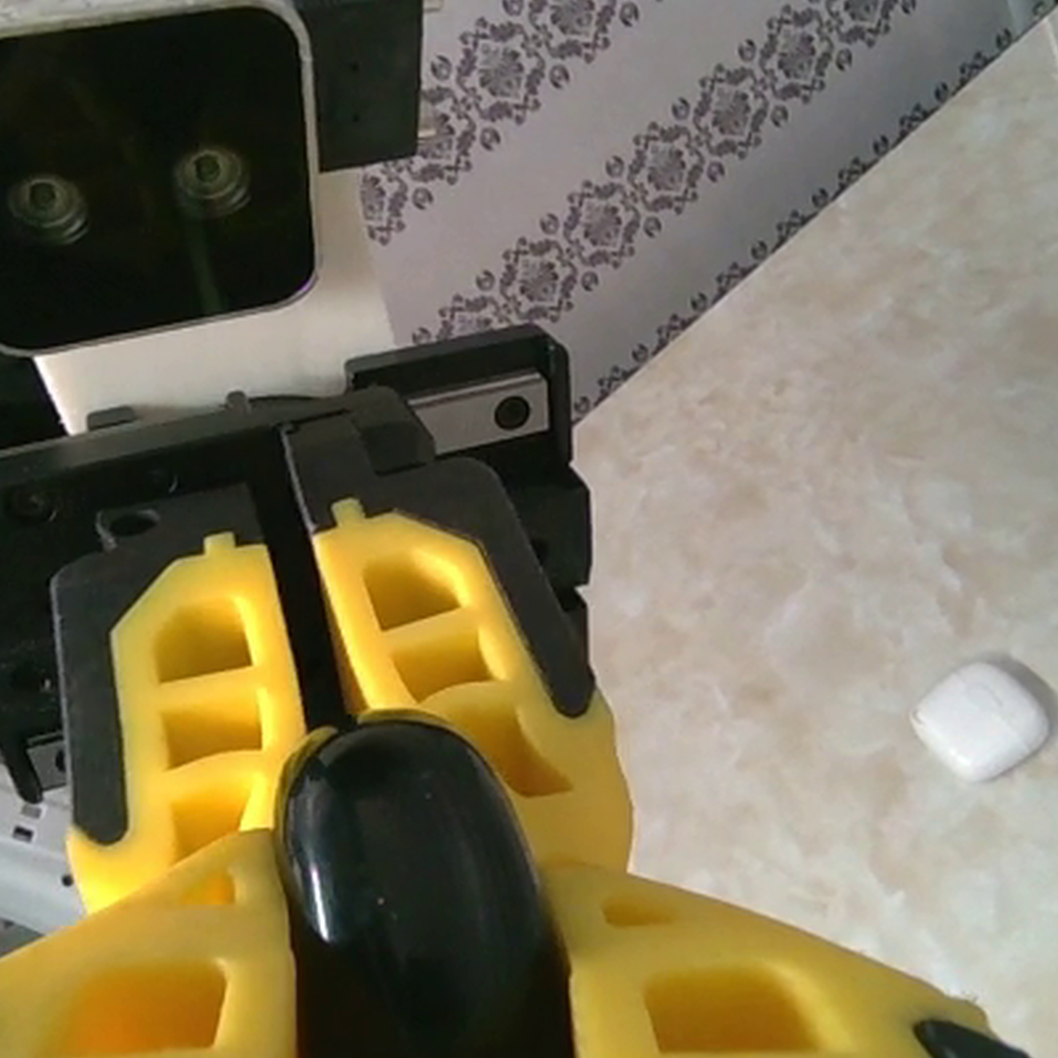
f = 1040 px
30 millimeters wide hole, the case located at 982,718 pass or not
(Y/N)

N

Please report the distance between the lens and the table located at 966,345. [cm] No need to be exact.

The table located at 966,345 sits about 57 centimeters away.

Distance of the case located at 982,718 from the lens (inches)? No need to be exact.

17 inches or so.

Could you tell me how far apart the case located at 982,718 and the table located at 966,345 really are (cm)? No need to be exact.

My estimate is 24 centimeters.

